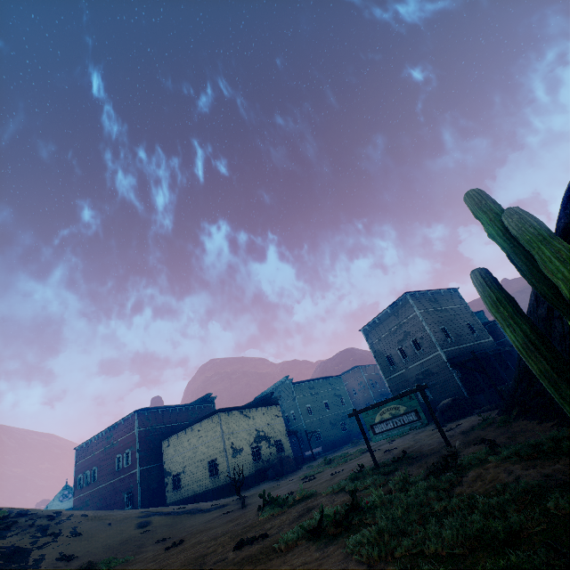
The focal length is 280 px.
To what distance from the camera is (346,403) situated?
52562 mm

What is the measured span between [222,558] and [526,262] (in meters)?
8.73

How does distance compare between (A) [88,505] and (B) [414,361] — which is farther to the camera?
(A) [88,505]

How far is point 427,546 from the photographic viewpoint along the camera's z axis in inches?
149

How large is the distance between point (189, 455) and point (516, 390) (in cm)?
3019

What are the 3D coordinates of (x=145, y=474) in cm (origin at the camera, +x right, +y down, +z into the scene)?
(-1533, 2081, 3134)

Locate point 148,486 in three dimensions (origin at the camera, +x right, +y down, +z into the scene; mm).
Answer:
(-14825, 21876, 30906)

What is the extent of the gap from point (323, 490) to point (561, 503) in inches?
367

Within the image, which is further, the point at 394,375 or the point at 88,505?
the point at 88,505

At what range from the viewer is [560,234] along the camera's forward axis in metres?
6.62

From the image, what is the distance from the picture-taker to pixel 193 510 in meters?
17.2

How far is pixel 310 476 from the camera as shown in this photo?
16984 millimetres

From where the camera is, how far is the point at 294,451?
47312mm

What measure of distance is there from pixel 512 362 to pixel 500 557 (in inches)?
1419

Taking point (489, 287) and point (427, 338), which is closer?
point (489, 287)

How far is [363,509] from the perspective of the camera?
5.94 meters

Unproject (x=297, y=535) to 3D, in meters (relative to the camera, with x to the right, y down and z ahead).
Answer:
(0.25, 5.26, 5.98)

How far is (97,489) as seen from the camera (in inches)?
1368

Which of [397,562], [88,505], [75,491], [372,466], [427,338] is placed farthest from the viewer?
[75,491]

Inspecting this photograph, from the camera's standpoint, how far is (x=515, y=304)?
13.1 feet

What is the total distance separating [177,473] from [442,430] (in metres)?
30.2

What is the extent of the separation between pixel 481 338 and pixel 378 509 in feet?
93.1

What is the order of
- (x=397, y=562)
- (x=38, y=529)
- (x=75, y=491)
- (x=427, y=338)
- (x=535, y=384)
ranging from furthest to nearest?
(x=75, y=491) > (x=427, y=338) > (x=38, y=529) > (x=535, y=384) > (x=397, y=562)
